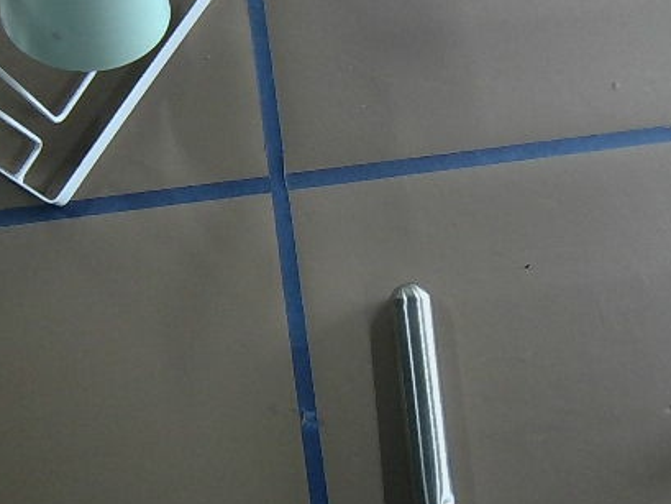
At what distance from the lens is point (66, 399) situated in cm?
42.5

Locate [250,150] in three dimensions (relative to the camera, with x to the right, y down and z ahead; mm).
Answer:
(-49, -58, 438)

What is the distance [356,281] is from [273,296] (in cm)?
4.8

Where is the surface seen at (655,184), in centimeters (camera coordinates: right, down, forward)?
(18.7, -3.9, 43.9)

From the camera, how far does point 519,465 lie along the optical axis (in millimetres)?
424

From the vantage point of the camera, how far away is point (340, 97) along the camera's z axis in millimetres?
442

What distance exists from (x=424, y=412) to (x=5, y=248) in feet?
0.812

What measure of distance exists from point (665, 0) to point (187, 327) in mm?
341

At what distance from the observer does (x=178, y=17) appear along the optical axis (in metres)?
0.442

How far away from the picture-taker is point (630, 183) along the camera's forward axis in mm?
439

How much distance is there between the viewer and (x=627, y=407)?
0.428 meters

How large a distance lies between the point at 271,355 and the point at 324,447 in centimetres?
5.8

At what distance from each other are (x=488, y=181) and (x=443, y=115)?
1.82 inches

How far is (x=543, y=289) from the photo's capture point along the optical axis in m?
0.433

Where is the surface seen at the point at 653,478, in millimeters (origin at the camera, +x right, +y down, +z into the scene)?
(179, 128, 424)

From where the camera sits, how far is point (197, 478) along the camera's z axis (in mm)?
422

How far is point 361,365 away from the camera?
428mm

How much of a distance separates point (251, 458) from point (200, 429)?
0.106 ft
